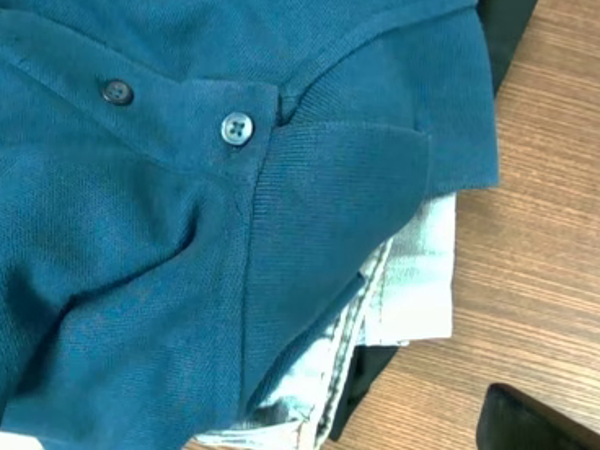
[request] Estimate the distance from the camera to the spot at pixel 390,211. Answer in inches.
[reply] 7.1
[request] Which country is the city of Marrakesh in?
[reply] Marrakesh is in Morocco.
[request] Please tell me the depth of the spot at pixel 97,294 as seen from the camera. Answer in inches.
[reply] 6.5
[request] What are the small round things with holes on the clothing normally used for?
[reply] They are used to fasten a garment closed.
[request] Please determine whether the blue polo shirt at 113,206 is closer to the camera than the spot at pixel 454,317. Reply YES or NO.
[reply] YES.
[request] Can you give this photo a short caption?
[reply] Clothes piled on a wood-grain surface
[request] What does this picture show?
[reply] A blue knit shirt with a collar and buttons lies on top of other clothing, including something pale and something black, on a wood-grain surface.
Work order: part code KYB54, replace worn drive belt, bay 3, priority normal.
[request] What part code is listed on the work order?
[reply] The part code listed is KYB54.
